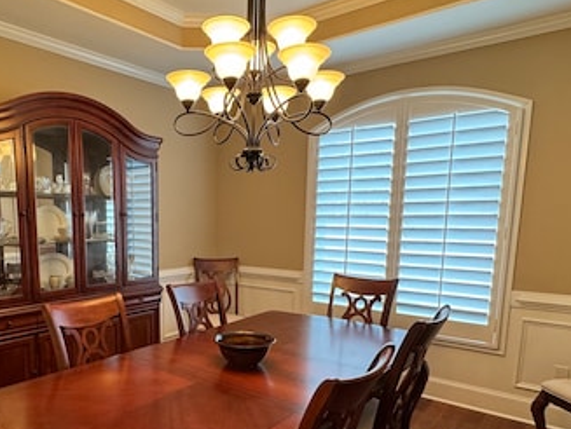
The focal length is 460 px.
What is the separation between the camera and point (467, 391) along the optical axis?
11.3 feet

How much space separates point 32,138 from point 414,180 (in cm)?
259

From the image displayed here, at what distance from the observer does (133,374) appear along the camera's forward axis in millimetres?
1637

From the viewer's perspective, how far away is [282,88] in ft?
7.14

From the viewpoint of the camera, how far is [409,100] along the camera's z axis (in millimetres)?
3684

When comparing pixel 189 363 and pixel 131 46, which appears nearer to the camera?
pixel 189 363

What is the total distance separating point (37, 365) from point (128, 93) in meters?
2.23

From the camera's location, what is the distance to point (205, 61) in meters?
3.65

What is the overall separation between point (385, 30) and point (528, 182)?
1.31 meters

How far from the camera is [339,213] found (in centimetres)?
389

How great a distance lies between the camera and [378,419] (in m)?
1.85

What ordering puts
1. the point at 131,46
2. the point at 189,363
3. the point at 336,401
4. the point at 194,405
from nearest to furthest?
1. the point at 336,401
2. the point at 194,405
3. the point at 189,363
4. the point at 131,46

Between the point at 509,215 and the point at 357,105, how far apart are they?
1333 millimetres

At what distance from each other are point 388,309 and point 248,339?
1.21 meters

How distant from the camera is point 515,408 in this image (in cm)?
329

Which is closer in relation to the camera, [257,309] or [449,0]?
[449,0]

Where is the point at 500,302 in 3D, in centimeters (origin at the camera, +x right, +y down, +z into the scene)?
(138, 63, 335)

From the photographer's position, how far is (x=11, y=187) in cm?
236

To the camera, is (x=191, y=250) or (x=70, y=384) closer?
(x=70, y=384)

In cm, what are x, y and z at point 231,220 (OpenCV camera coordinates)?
(-55, 8, 440)

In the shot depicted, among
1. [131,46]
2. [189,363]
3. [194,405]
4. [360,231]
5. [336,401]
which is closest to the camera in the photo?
[336,401]

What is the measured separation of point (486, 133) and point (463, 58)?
541 millimetres

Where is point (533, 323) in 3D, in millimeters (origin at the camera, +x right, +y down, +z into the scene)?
(1551, 746, 3281)
